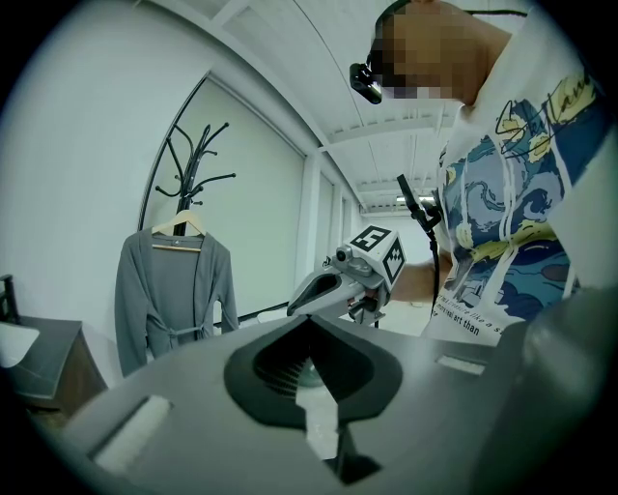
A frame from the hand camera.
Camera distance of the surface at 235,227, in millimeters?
It's about 1149mm away.
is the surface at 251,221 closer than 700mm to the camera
no
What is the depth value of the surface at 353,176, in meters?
It's about 2.664m away.
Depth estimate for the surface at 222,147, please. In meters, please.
About 0.953m from the camera.
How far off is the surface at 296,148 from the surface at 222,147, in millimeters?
Estimated: 1045mm.
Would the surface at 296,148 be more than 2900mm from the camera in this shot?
no
